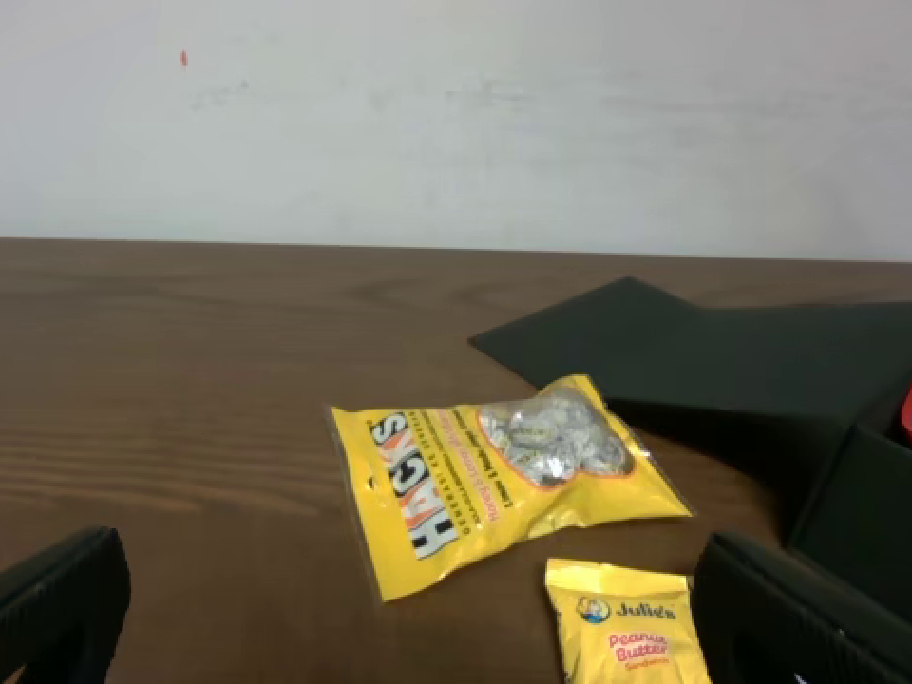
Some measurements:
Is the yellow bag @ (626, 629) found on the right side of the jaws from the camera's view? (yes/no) Yes.
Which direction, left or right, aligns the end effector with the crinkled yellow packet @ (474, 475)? Right!
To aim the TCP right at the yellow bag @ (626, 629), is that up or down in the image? Move down in the image.
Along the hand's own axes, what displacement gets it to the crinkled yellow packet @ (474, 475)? It's 3.3 centimetres right, 11.9 centimetres down and 17.1 centimetres forward in the gripper's frame.
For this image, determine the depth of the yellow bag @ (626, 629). Roughly 24.2 centimetres.
